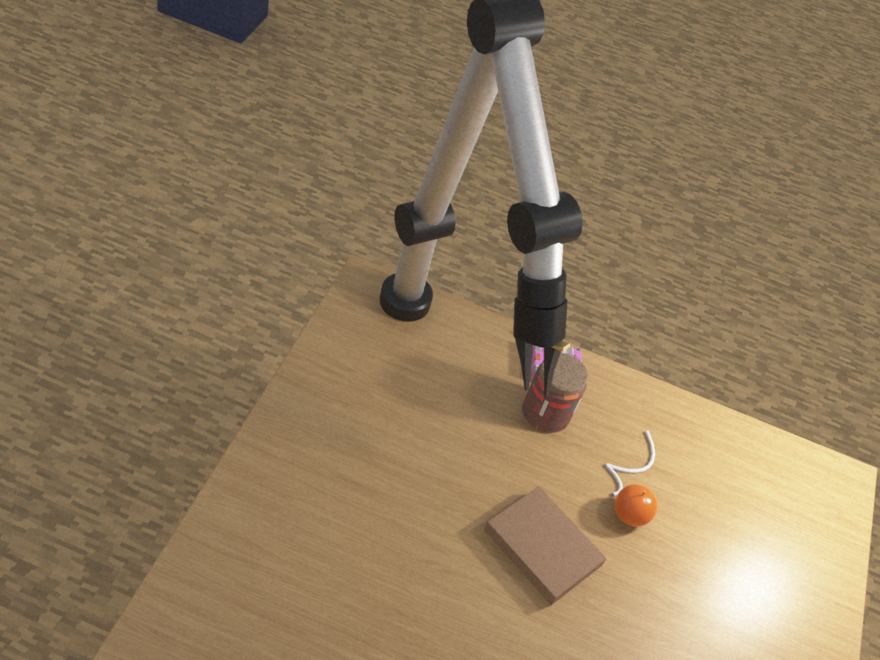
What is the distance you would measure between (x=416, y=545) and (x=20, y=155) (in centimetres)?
178.2

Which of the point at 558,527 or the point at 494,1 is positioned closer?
the point at 494,1

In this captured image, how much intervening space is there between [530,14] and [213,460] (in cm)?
131.4

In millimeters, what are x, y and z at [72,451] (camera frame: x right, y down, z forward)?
(-768, 254, 2196)

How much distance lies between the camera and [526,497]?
1.552 meters

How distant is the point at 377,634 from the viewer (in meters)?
1.399

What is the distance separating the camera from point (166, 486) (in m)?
2.184

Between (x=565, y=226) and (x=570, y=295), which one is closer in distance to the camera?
(x=565, y=226)

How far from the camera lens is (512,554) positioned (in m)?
1.495

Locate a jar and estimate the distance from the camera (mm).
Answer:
(559,397), 1595 mm

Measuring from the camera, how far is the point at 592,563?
1.501m

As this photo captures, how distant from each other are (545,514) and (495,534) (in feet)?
0.277

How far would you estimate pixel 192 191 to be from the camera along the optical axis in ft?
9.025

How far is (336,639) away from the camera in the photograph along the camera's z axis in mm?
1384

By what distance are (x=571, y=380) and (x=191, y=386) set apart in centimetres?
107.4

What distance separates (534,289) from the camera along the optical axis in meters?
1.369

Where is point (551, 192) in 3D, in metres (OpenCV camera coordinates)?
(0.141, -0.174, 1.329)

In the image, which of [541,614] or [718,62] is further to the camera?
[718,62]
